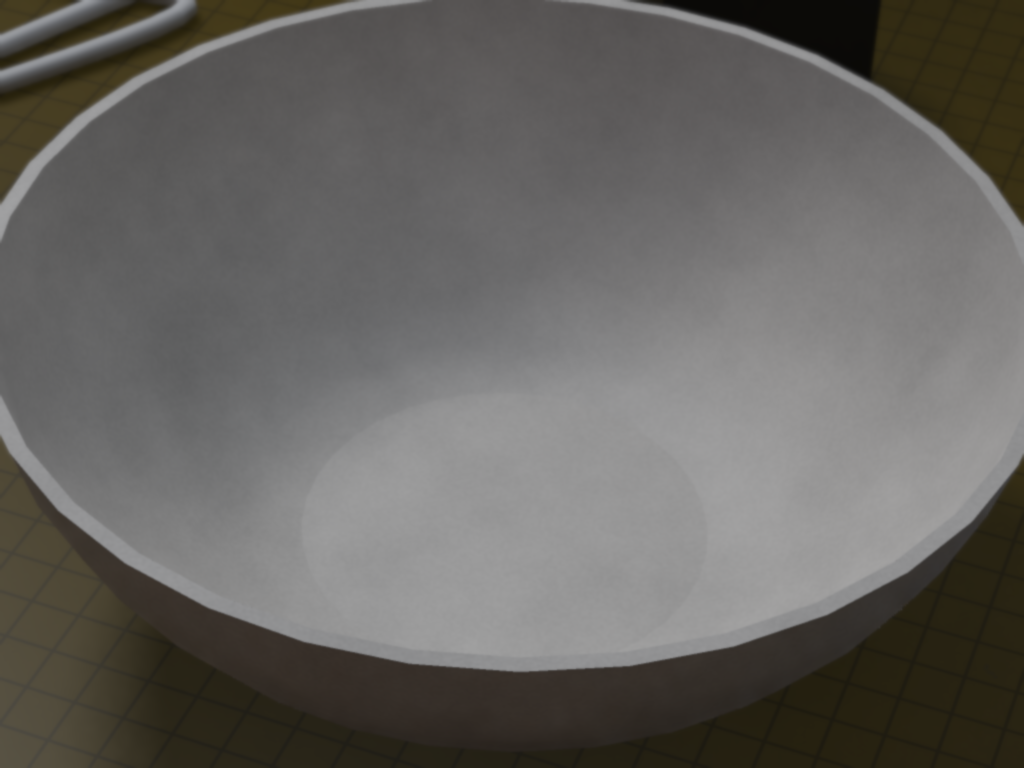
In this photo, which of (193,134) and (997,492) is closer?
(997,492)

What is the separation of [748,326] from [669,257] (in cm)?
2.4

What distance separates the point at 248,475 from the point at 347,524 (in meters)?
0.023

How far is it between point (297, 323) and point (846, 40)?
5.76 inches

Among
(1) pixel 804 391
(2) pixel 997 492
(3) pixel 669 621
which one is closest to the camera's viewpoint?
(2) pixel 997 492

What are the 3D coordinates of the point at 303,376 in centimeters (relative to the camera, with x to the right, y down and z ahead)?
(-4.2, -0.2, 54.3)

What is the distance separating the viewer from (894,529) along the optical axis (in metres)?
0.489

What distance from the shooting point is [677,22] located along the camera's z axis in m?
0.546

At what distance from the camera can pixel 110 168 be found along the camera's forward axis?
519 mm

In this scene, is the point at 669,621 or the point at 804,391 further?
the point at 804,391

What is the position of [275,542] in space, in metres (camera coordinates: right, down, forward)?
(-0.045, 0.030, 0.511)

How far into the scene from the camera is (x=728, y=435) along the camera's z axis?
0.536 m

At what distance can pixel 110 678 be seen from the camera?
490mm

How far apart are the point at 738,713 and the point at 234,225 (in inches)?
5.70

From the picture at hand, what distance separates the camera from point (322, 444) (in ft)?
1.751

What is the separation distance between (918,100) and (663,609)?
0.190m

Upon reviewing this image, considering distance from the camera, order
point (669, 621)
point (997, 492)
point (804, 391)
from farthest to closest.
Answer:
point (804, 391) → point (669, 621) → point (997, 492)

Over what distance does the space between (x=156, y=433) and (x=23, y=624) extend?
44mm

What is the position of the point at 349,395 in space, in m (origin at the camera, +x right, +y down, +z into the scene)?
(-0.033, 0.002, 0.544)

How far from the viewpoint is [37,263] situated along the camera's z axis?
49.8 centimetres

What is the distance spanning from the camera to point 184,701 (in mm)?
487

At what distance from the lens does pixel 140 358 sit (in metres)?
0.520
